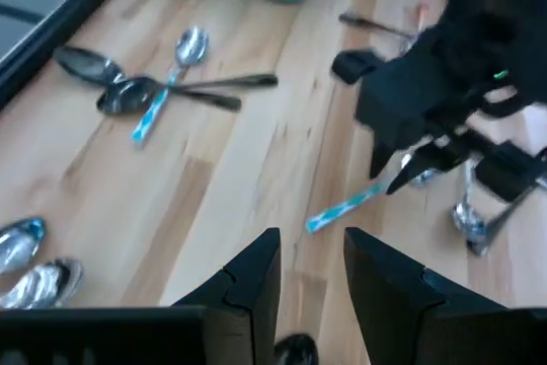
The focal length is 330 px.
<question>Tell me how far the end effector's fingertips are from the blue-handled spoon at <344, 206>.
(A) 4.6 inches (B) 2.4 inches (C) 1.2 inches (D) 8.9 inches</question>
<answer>(D)</answer>
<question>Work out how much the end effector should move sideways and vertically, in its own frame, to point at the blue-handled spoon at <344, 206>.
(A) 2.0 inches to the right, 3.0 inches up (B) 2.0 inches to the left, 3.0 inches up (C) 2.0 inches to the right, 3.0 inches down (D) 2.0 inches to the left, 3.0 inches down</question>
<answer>(C)</answer>
